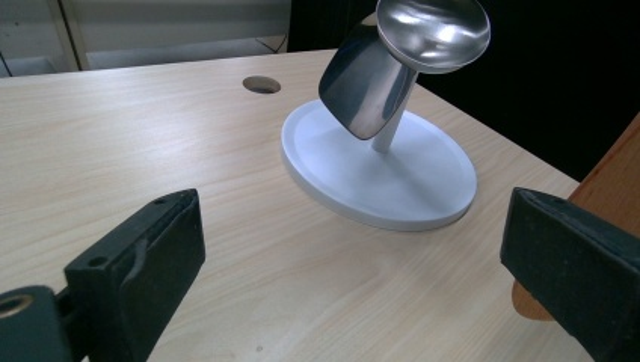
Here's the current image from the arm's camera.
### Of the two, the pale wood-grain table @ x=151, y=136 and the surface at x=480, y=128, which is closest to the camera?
pale wood-grain table @ x=151, y=136

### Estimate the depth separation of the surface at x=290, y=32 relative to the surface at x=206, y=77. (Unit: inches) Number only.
35.8

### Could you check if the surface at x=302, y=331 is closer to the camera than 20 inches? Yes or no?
yes

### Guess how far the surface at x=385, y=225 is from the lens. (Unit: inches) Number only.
10.8

